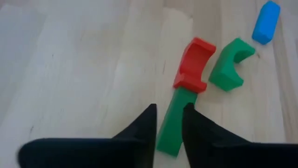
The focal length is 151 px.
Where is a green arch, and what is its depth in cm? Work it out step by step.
Pixel: (229, 64)
Opposite edges: (221, 89), (244, 41)
Apparent span = √((244 − 221)² + (89 − 41)²) = 53 px
Physical span ≈ 6.6 cm
Depth = focal length × physical span / apparent span = 151 × 6.6 / 53 = 18.8 cm
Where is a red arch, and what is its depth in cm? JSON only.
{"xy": [194, 65], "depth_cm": 18.6}
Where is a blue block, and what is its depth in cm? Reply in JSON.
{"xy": [267, 23], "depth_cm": 23.2}
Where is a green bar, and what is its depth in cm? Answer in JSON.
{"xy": [173, 123], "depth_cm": 16.0}
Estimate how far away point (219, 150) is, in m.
0.053
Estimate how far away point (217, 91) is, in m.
0.198
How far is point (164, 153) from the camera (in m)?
0.163
